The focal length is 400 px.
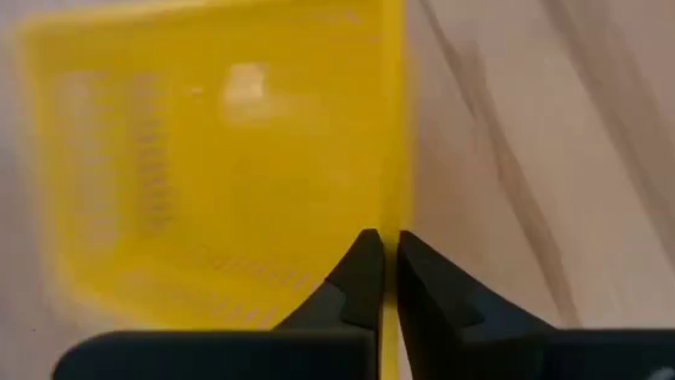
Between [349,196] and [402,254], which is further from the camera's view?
[349,196]

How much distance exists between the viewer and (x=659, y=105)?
15.4cm

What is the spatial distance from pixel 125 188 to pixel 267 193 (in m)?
0.078

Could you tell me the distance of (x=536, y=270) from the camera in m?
0.164

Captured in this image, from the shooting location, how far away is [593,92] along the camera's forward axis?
161 mm

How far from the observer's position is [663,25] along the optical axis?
0.155m

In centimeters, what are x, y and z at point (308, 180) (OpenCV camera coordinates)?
(-1.2, -0.4, 16.3)

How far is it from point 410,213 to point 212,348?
149 mm

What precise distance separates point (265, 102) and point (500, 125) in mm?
101

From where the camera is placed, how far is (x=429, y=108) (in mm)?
178

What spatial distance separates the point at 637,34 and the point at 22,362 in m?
0.349

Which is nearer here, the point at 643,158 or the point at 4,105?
the point at 643,158

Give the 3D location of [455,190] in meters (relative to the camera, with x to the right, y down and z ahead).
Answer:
(0.052, 0.000, 0.173)

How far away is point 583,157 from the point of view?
16.1 centimetres

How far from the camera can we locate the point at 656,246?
153 mm

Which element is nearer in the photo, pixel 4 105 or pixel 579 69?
pixel 579 69

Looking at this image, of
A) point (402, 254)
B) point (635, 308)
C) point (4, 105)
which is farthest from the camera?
point (4, 105)

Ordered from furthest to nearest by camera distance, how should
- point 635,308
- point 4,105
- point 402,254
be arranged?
point 4,105 > point 635,308 > point 402,254

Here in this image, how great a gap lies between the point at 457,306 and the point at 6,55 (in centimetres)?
29.7

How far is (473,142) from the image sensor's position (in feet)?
0.564

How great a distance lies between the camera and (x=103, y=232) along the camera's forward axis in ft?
0.634

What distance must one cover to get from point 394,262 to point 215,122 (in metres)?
0.115

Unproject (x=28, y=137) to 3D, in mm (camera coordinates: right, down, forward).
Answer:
(-180, -31, 234)
